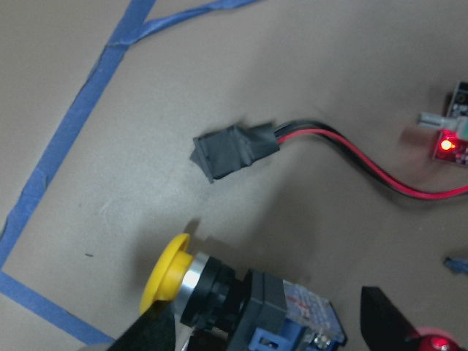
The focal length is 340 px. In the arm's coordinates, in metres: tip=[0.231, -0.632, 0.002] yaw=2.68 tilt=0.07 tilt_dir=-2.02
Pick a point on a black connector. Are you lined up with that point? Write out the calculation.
Black connector: pixel (231, 149)
Where the gripper would land: (262, 298)
Gap right in the image ≈ -0.014 m
Gap up in the image ≈ 0.070 m
Image right, in the arm's axes = (cos(yaw), sin(yaw)) = (cos(2.68), sin(2.68)) = (-0.895, 0.445)
Image up, in the arm's axes = (-sin(yaw), cos(yaw)) = (-0.445, -0.895)
Move = gap right × image right + gap up × image up = -0.014 × (-0.895, 0.445) + 0.070 × (-0.445, -0.895) = (-0.019, -0.069) m
Goal = tip + move = (0.231, -0.632) + (-0.019, -0.069) = (0.212, -0.701) m
Distance to move = √((-0.019)² + (-0.069)²) = 0.072 m
Lined up (within 0.02 m)? 0.072 ≥ 0.02, so no
